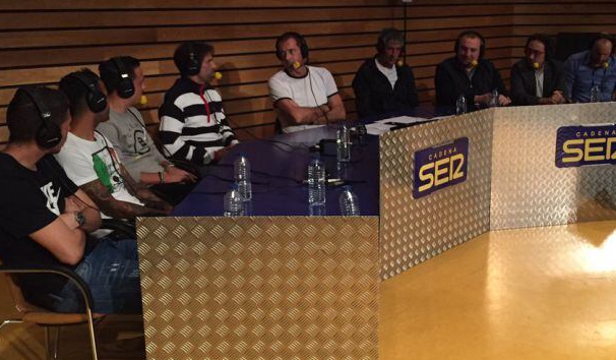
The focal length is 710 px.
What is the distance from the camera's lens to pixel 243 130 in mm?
6898

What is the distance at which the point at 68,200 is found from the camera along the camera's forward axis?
301 centimetres

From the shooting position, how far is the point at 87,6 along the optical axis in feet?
18.4

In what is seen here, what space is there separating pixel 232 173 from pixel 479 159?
73.0 inches

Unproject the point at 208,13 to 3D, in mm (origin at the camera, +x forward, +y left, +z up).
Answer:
(6406, 889, 1493)

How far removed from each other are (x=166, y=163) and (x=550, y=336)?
2.44 metres

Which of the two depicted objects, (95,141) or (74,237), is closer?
(74,237)

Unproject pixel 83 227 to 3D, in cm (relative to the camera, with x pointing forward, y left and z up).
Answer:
(293, 91, -19)

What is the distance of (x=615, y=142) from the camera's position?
4.86m

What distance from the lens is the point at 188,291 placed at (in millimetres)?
2582

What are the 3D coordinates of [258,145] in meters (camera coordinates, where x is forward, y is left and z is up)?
(4.30, 0.30, 0.21)

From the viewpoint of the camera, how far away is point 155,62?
6.08 metres

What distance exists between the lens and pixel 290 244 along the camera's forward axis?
256 centimetres

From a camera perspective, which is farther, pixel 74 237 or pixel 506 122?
pixel 506 122

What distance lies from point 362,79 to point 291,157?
1.89m

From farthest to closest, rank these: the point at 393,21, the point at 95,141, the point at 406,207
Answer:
the point at 393,21 → the point at 406,207 → the point at 95,141

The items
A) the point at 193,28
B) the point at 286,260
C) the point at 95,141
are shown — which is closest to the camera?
the point at 286,260

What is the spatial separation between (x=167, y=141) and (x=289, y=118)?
105 cm

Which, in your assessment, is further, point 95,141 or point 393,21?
point 393,21

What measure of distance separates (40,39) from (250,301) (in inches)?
143

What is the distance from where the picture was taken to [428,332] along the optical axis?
3510mm

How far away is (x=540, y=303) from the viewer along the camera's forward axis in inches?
149

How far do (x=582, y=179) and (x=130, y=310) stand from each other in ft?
11.2
